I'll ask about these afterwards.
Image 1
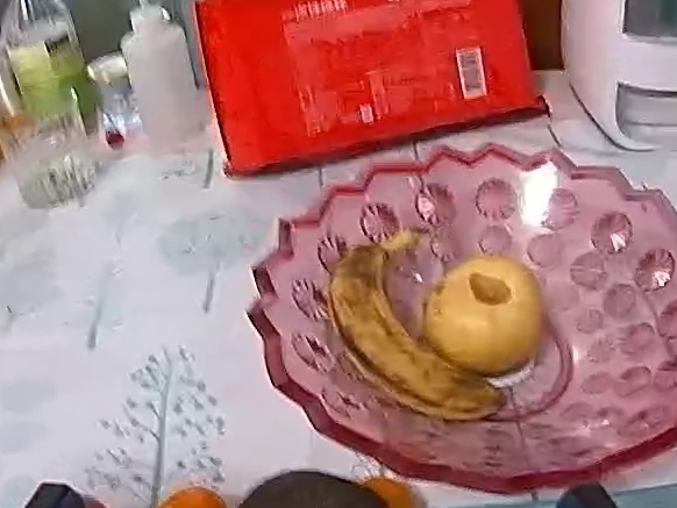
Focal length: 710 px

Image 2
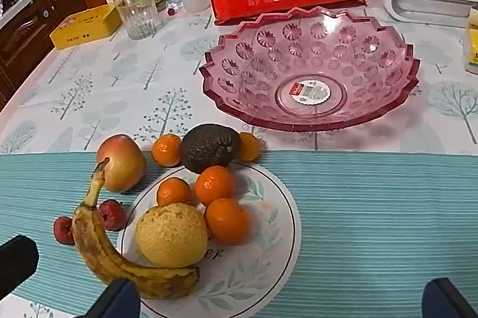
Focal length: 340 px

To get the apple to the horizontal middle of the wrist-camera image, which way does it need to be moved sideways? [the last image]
right
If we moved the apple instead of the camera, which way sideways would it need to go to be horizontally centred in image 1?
left
